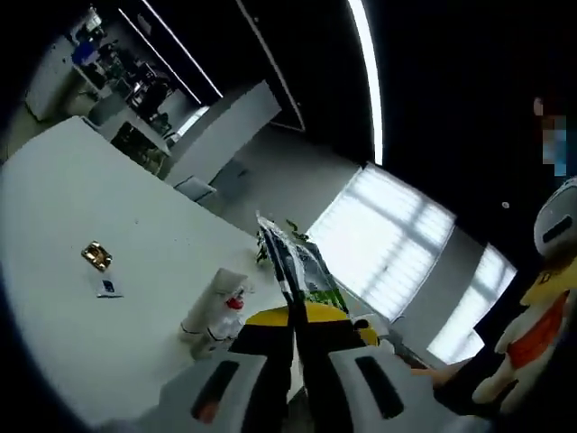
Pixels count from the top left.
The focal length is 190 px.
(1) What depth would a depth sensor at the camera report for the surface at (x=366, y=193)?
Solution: approximately 2.76 m
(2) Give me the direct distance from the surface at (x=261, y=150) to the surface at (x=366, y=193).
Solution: approximately 2.24 m
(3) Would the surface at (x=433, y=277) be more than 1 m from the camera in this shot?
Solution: yes
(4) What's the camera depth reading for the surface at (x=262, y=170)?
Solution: approximately 3.49 m
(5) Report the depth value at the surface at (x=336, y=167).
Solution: approximately 3.09 m
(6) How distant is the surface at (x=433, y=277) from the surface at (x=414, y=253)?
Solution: approximately 0.45 m
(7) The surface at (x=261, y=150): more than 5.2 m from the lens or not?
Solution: no
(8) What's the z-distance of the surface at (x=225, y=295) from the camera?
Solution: approximately 0.28 m
